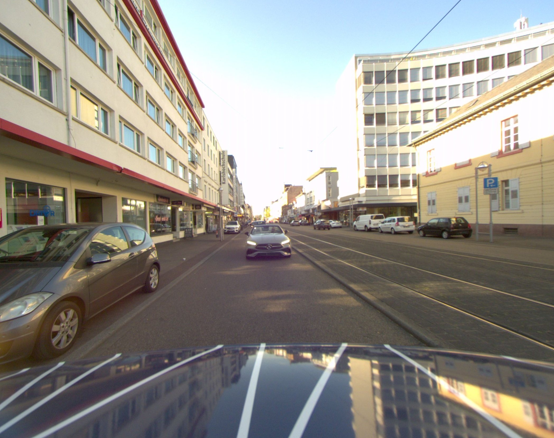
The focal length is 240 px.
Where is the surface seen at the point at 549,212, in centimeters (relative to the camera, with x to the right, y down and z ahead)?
(1541, -35, 1466)

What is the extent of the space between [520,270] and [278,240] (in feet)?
23.8

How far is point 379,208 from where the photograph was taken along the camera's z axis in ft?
148

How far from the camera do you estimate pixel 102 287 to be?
136 inches

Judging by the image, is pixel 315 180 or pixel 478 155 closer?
pixel 478 155

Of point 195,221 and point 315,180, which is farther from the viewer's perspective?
point 315,180

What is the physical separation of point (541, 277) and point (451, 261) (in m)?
2.52

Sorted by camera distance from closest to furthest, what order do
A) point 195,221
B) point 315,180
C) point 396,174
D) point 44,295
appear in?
point 44,295 → point 195,221 → point 396,174 → point 315,180

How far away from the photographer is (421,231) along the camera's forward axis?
1899cm

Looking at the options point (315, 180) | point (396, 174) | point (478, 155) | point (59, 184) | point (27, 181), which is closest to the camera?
point (27, 181)

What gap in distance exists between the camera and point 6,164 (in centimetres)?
590

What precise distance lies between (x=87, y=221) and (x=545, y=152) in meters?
25.1

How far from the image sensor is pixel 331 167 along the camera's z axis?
6299 cm

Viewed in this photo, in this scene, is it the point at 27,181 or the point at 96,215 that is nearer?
the point at 27,181

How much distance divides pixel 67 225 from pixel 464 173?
83.8 ft

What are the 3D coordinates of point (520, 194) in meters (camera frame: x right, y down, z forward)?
(15.20, -1.51, 16.08)

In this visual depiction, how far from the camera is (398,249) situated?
39.6 ft

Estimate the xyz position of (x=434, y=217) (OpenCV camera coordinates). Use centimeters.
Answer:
(1465, -9, 2353)

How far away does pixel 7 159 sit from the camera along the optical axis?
224 inches

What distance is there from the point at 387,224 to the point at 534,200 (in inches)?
388

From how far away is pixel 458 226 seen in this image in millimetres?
16416

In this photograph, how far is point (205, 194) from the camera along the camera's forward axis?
29890 millimetres

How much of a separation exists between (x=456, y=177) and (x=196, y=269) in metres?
22.2
